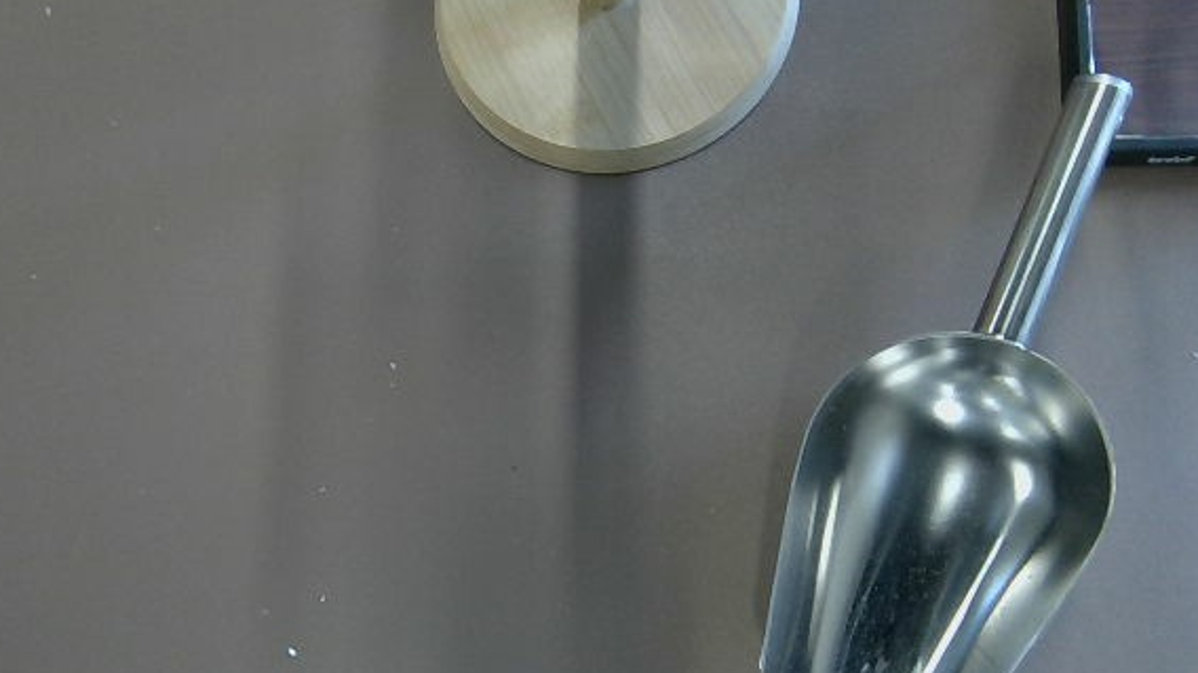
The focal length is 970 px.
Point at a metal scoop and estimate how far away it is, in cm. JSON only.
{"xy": [952, 492], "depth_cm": 33.7}
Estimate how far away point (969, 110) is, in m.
0.385
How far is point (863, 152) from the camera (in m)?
0.388
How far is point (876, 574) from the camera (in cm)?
33.8
